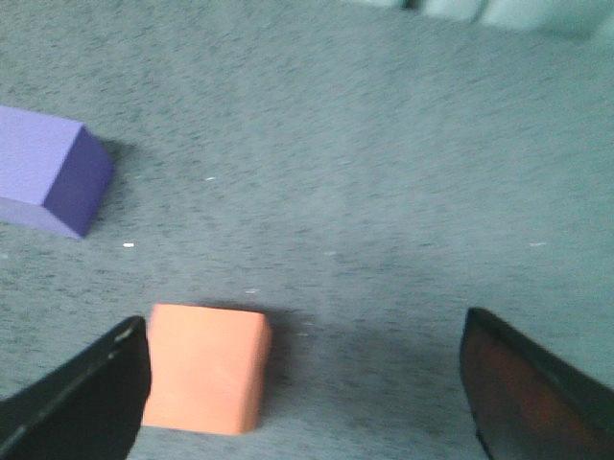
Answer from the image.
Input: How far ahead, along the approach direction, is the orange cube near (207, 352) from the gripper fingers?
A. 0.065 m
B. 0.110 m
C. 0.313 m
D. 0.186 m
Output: B
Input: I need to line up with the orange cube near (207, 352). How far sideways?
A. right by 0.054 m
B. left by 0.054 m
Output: B
